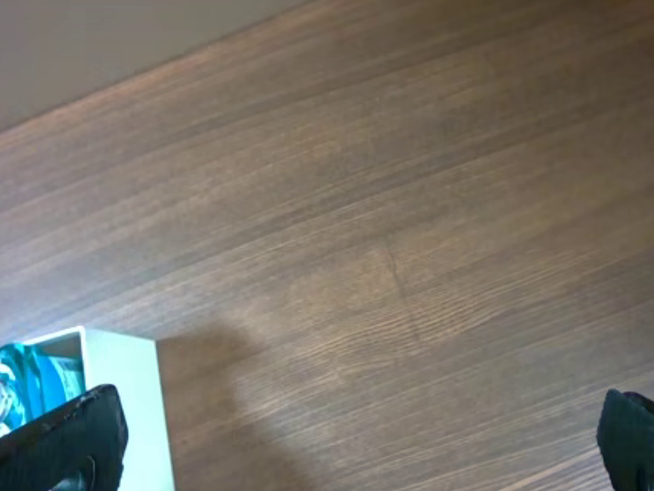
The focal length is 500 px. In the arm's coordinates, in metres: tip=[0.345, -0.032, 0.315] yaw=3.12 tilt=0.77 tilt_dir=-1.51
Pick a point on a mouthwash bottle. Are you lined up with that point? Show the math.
Mouthwash bottle: at (28, 381)
Spot straight below the gripper: (404, 404)
Error right in the picture ≈ -0.235 m
Error up in the picture ≈ 0.011 m
Picture right, in the arm's axes = (cos(yaw), sin(yaw)) = (cos(3.12), sin(3.12)) = (-1.000, 0.022)
Picture up, in the arm's axes = (-sin(yaw), cos(yaw)) = (-0.022, -1.000)
Move = error right × picture right + error up × picture up = -0.235 × (-1.000, 0.022) + 0.011 × (-0.022, -1.000) = (0.235, -0.016) m
Target = tip + move = (0.345, -0.032) + (0.235, -0.016) = (0.580, -0.048) m
Distance to move = √(0.235² + (-0.016)²) = 0.236 m
Lined up (within 0.02 m)? 0.236 ≥ 0.02, so no
